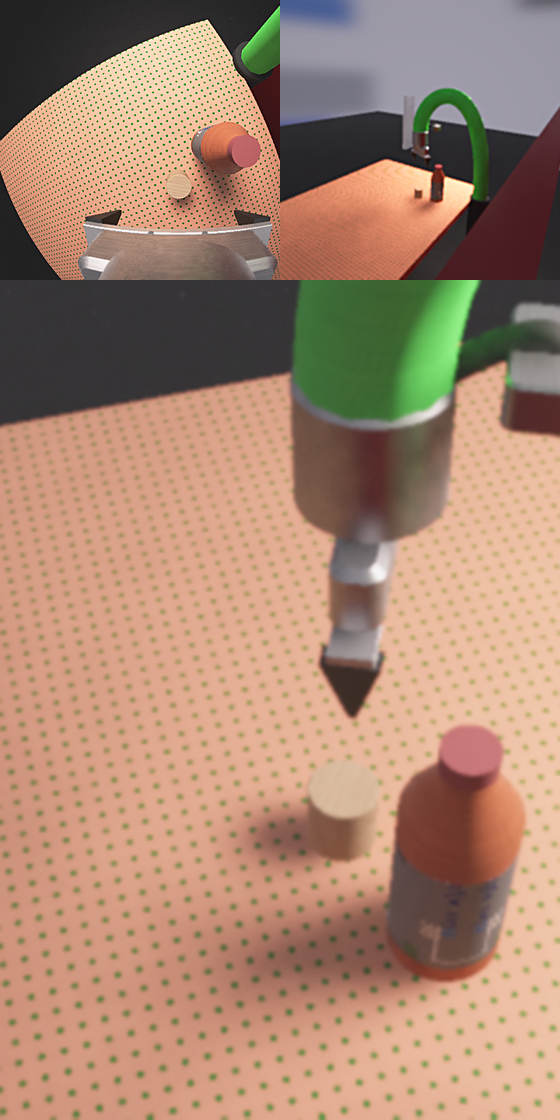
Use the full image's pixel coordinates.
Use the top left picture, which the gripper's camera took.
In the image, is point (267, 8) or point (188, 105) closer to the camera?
point (188, 105)

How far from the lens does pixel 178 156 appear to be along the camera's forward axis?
30.5 cm

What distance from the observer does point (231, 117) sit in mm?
287

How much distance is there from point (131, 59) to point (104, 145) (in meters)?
0.176

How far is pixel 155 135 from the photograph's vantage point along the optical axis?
1.025 feet

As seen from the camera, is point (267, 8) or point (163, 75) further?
point (267, 8)

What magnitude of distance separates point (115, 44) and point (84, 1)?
58.2 cm

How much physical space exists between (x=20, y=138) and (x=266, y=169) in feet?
1.855

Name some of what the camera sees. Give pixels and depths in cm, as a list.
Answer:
- cylinder [178,184]: 26.1 cm
- bottle [219,146]: 16.4 cm

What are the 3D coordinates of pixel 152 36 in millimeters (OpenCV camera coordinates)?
(52, -628, 922)

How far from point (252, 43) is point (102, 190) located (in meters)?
0.382

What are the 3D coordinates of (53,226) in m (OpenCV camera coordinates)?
(-0.224, 0.207, 0.358)

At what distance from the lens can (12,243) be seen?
1174mm

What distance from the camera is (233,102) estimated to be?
28.6cm

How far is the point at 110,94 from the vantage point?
32.7 cm

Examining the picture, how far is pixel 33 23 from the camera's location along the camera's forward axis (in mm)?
1103

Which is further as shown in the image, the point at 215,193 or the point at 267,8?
the point at 267,8

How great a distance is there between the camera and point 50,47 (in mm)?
1052
